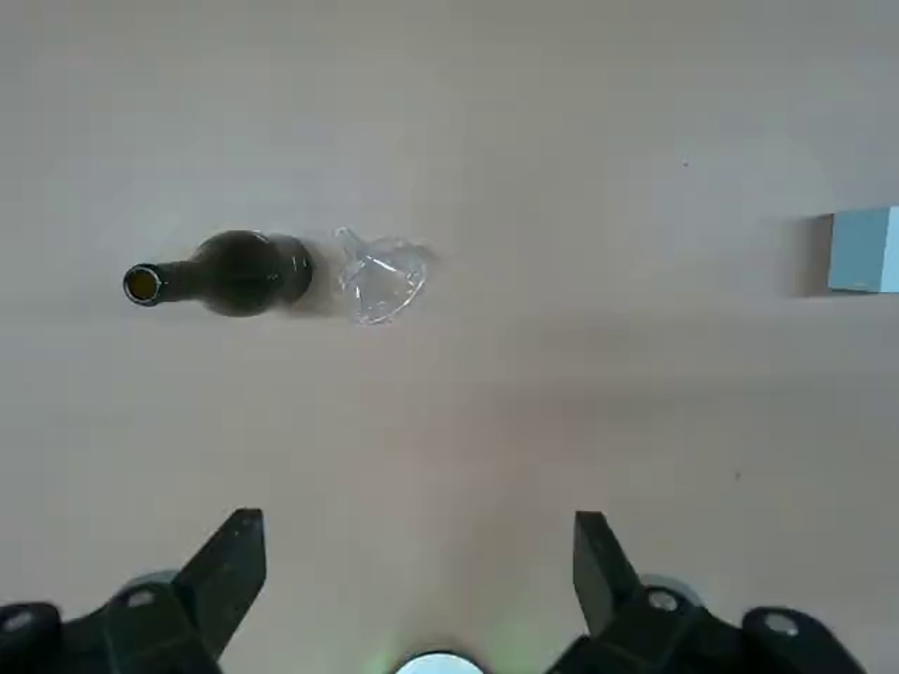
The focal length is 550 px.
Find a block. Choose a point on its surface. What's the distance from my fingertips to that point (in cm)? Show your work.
Where the fingertips would meet: pixel (423, 521), depth ~ 15.6 cm
Block: pixel (865, 235), depth ~ 60.0 cm
Ahead = object depth - fingertip depth = 60.0 - 15.6 = 44.4 cm
Right of the fingertips ~ 46.9 cm
Down from the fingertips ~ -17.3 cm
Total distance = sqrt(ahead**2 + right**2 + down**2) = sqrt(44.4**2 + 46.9**2 + (-17.3)**2) = 66.9 cm
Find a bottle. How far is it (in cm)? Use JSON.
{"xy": [242, 273], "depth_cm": 49.4}
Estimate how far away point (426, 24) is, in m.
0.614
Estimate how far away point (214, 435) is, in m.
0.691
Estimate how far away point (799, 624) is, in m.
0.088
